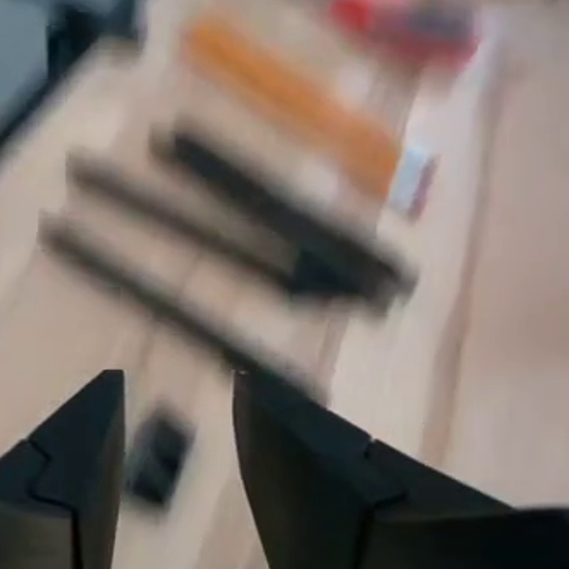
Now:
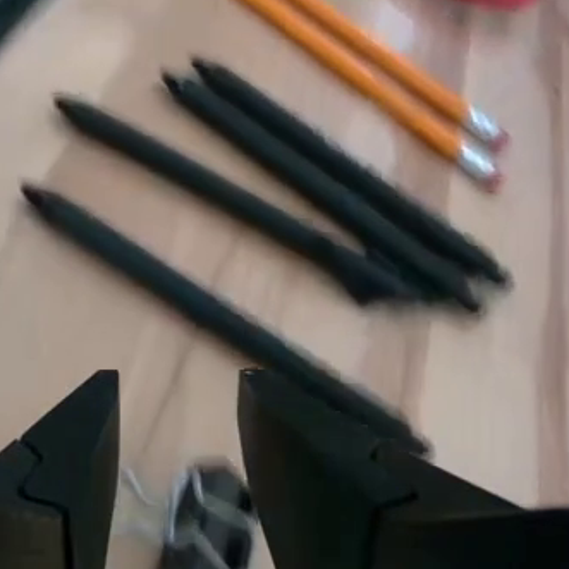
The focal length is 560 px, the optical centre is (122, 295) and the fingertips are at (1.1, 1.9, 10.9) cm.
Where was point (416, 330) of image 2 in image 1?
[337, 319]
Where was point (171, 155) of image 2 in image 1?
[153, 198]
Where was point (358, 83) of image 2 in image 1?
[311, 133]
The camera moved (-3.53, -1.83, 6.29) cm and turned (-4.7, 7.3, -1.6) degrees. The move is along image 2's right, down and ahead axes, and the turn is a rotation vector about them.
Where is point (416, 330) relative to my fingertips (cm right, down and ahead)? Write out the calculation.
In image 1: (337, 319)
Lens distortion: small
Without the rotation = (337, 319) rotated by (4.7, -7.3, 1.6) degrees = (258, 278)
Parallax in x = 258 − 416 = -158 px
Pixels from centre = 258 − 122 = 136 px
Depth = (focal length × move right − pixels from centre × move ahead) ÷ parallax = (560 × (-3.53) − 136 × 6.29) ÷ (-158) = (-1976.8 − 855.44) ÷ (-158) = -2832.24 ÷ (-158) = 17.9 cm
Right of the camera = (x − centre x) × depth ÷ focal length = (416 − 122) × 17.9 ÷ 560 = 9.4 cm
Down from the camera = (y − centre y) × depth ÷ focal length = (330 − 295) × 17.9 ÷ 560 = 1.1 cm
Offset = (right, down, depth) − fingertips = (9.4, 1.1, 17.9) − (1.1, 1.9, 10.9) = (8.3, -0.8, 7.0) cm
Between the fingers? no
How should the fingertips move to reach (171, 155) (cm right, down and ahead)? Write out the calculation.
In image 1: (153, 198)
Lens distortion: small
Without the rotation = (153, 198) rotated by (4.7, -7.3, 1.6) degrees = (85, 150)
Parallax in x = 85 − 171 = -86 px
Pixels from centre = 85 − 122 = -37 px
Depth = (focal length × move right − pixels from centre × move ahead) ÷ parallax = (560 × (-3.53) − (-37) × 6.29) ÷ (-86) = (-1976.8 − (-232.73)) ÷ (-86) = -1744.07 ÷ (-86) = 20.3 cm
Right of the camera = (x − centre x) × depth ÷ focal length = (171 − 122) × 20.3 ÷ 560 = 1.8 cm
Down from the camera = (y − centre y) × depth ÷ focal length = (155 − 295) × 20.3 ÷ 560 = -5.1 cm
Offset = (right, down, depth) − fingertips = (1.8, -5.1, 20.3) − (1.1, 1.9, 10.9) = (0.7, -7.0, 9.4) cm
Between the fingers? no
